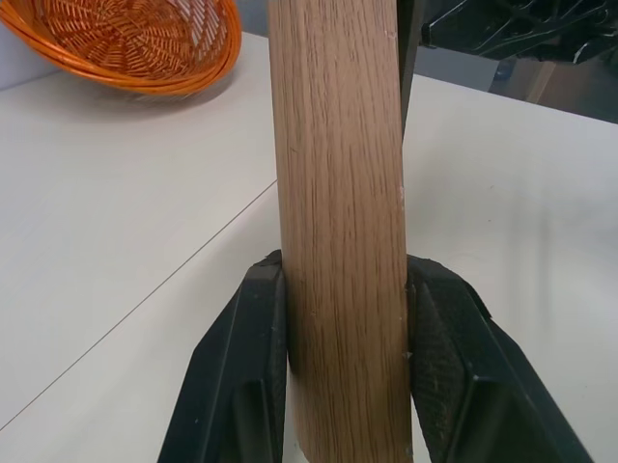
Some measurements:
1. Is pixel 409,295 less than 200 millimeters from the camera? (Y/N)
Y
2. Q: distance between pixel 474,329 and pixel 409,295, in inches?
0.7 inches
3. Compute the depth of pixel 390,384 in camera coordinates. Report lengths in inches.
3.3 inches
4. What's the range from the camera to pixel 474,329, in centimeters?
6.6 centimeters
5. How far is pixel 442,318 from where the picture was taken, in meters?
0.068 meters
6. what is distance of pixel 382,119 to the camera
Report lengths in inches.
3.3 inches
